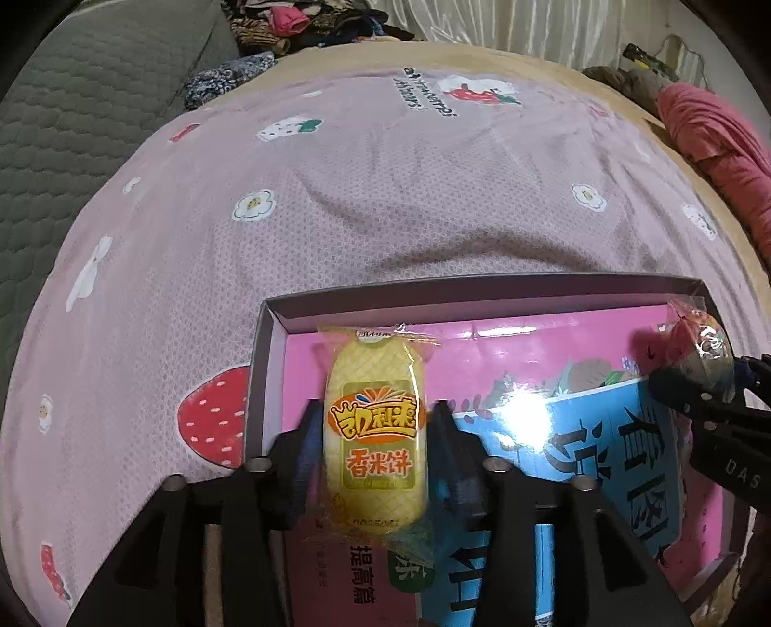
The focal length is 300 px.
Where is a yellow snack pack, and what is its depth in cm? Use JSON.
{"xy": [373, 401], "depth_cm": 10.9}
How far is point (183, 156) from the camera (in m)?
0.269
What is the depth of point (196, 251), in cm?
18.4
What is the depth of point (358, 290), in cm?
13.0
